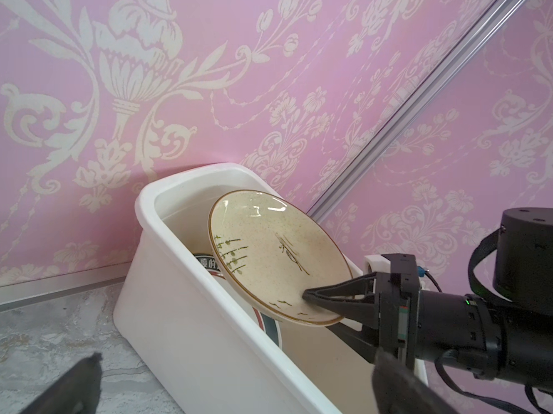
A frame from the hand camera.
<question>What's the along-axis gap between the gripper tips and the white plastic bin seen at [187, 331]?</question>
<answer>13.1cm</answer>
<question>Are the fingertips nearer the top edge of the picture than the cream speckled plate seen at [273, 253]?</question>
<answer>no</answer>
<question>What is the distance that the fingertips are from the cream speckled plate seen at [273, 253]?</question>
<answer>25.3cm</answer>
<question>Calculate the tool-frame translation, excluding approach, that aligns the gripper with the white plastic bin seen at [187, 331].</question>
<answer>left by 4.5cm, down by 13.2cm</answer>
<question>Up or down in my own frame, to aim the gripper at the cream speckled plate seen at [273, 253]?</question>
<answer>down</answer>
